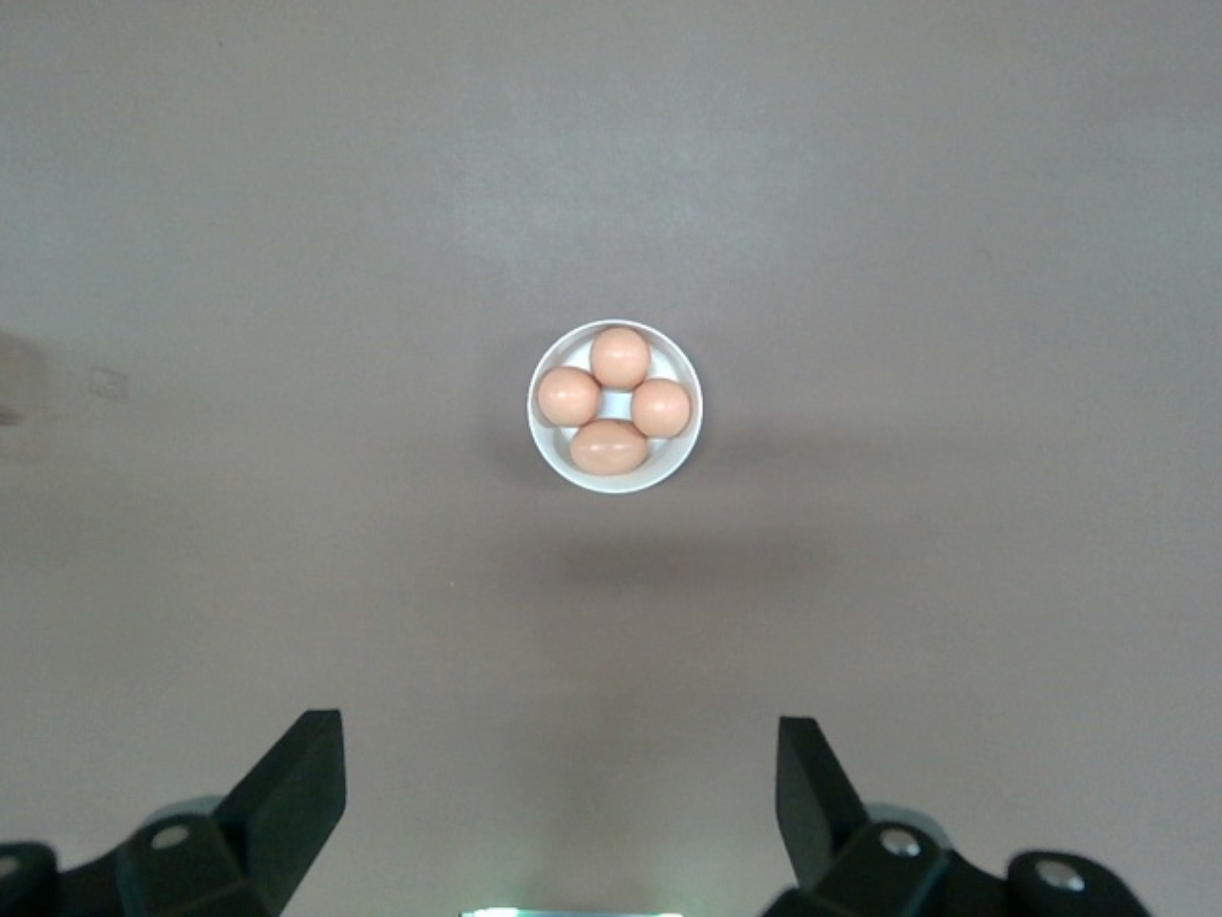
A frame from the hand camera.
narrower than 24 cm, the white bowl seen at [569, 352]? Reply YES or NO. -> YES.
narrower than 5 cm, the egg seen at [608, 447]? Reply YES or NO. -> YES.
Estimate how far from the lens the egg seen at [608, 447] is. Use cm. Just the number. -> 51.3
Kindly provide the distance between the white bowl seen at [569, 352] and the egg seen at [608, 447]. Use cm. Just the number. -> 7.4
